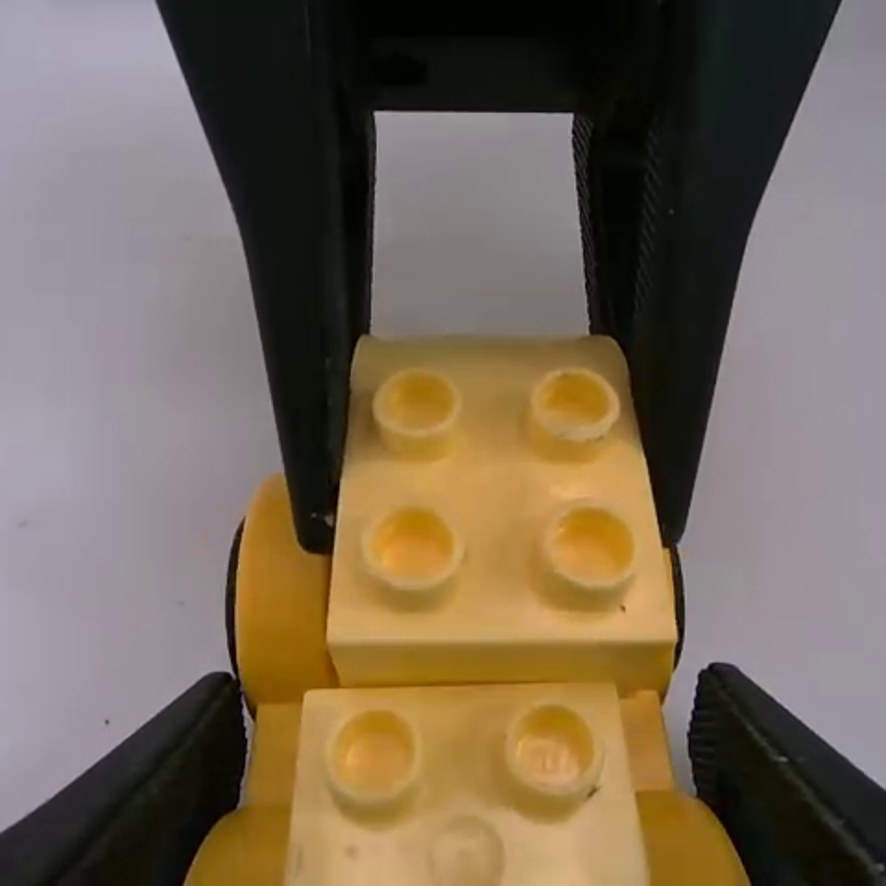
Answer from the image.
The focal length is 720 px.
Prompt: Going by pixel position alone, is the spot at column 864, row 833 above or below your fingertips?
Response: below

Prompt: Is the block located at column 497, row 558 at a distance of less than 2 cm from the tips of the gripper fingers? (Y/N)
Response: N

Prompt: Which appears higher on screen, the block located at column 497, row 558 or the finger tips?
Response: the block located at column 497, row 558

